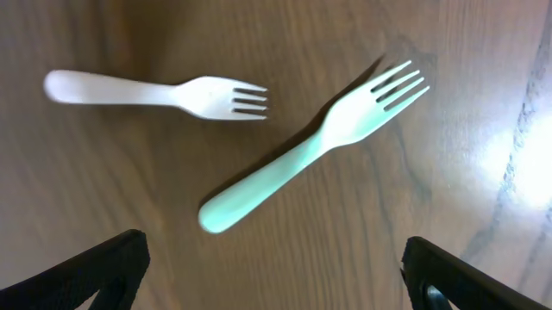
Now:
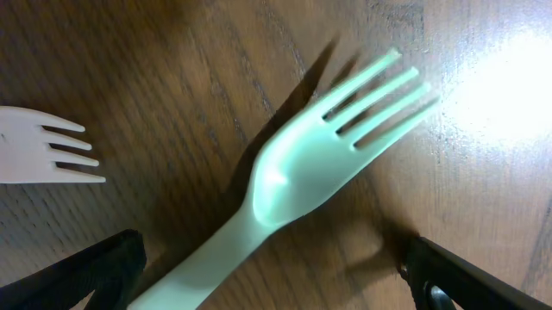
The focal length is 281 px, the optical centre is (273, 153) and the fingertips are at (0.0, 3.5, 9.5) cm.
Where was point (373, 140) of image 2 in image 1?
[394, 106]
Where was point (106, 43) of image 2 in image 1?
[278, 53]
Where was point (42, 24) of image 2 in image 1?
[250, 43]
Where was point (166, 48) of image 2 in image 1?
[307, 59]
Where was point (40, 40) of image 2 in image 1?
[246, 50]
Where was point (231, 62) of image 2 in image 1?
[337, 69]
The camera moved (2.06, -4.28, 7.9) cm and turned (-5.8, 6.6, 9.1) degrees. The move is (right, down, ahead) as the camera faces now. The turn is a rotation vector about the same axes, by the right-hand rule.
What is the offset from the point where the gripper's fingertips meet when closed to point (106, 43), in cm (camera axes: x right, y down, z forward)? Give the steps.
In image 1: (278, 53)
Lens distortion: small
Corrected for the turn = (278, 53) rotated by (5.8, -6.6, -9.1) degrees = (226, 22)
Shift in x = 226 - 106 = 120 px
Pixels from centre = 226 - 273 = -47 px
Depth = (focal length * move right - pixels from centre * move ahead) / shift = (281 * 2.06 - (-47) * 7.9) / 120 = (578.86 - (-371.3)) / 120 = 950.16 / 120 = 7.9 cm
Right of the camera = (x - centre x) * depth / focal length = (106 - 273) * 7.9 / 281 = -4.7 cm
Down from the camera = (y - centre y) * depth / focal length = (43 - 153) * 7.9 / 281 = -3.1 cm
From the fingertips = (right, down, depth) - fingertips = (-4.7, -3.1, 7.9) - (0.0, 3.5, 9.5) = (-4.7, -6.6, -1.6) cm
Would the fingertips close on that exact spot? no
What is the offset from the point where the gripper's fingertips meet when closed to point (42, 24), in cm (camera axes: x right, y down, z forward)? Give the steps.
In image 1: (250, 43)
Lens distortion: small
Corrected for the turn = (250, 43) rotated by (5.8, -6.6, -9.1) degrees = (194, 14)
Shift in x = 194 - 42 = 152 px
Pixels from centre = 194 - 273 = -79 px
Depth = (focal length * move right - pixels from centre * move ahead) / shift = (281 * 2.06 - (-79) * 7.9) / 152 = (578.86 - (-624.1)) / 152 = 1202.96 / 152 = 7.9 cm
Right of the camera = (x - centre x) * depth / focal length = (42 - 273) * 7.9 / 281 = -6.5 cm
Down from the camera = (y - centre y) * depth / focal length = (24 - 153) * 7.9 / 281 = -3.6 cm
From the fingertips = (right, down, depth) - fingertips = (-6.5, -3.6, 7.9) - (0.0, 3.5, 9.5) = (-6.5, -7.1, -1.6) cm
Would the fingertips close on that exact spot? no
